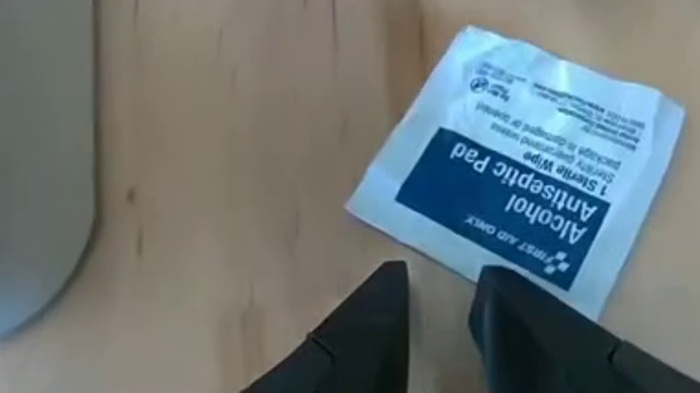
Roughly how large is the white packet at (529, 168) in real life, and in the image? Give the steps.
Actual size ≈ 5.0 cm
Edge pixels: (406, 112), (642, 220)
Size in pixels = √((642 − 406)² + (220 − 112)²) = 260 px
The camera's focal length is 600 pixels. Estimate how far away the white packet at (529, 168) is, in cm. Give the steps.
Depth = focal length × actual size ÷ size in pixels = 600 × 5.0 ÷ 260 = 11.5 cm
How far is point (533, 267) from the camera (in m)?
0.107
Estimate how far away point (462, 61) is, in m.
0.124
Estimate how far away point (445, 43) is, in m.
0.127
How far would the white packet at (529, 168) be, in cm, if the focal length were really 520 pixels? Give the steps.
Depth = focal length × actual size ÷ size in pixels = 520 × 5.0 ÷ 260 = 10.0 cm
